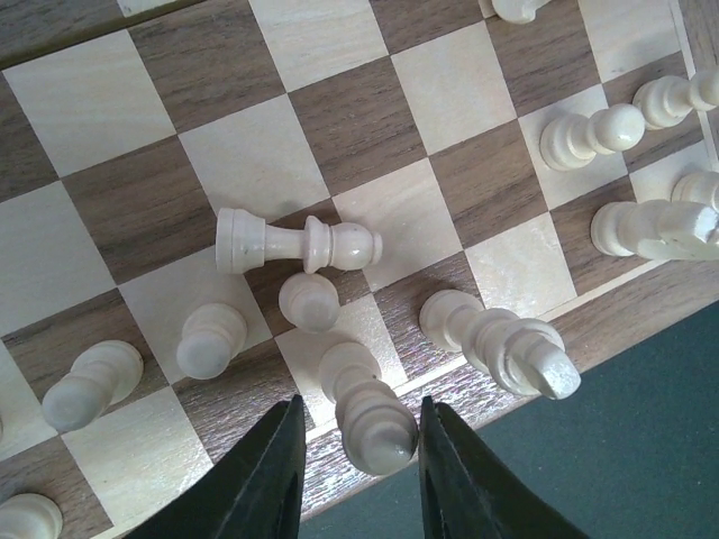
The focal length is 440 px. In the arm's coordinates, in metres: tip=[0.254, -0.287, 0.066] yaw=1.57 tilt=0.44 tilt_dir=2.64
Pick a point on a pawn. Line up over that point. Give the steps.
Pawn: pixel (573, 139)
Going straight down, the gripper lands at: (364, 424)
Error right in the picture ≈ 0.063 m
Error up in the picture ≈ 0.068 m
Picture right, in the arm's axes = (cos(yaw), sin(yaw)) = (cos(1.57), sin(1.57)) = (0.001, 1.000)
Picture up, in the arm's axes = (-sin(yaw), cos(yaw)) = (-1.000, 0.001)
Move = error right · picture right + error up · picture up = 0.063 · (0.001, 1.000) + 0.068 · (-1.000, 0.001) = (-0.068, 0.063) m
Goal = tip + move = (0.254, -0.287) + (-0.068, 0.063) = (0.186, -0.224) m
Length of the move = √((-0.068)² + 0.063²) = 0.093 m
Already lined up (within 0.02 m)? 0.093 ≥ 0.02, so no
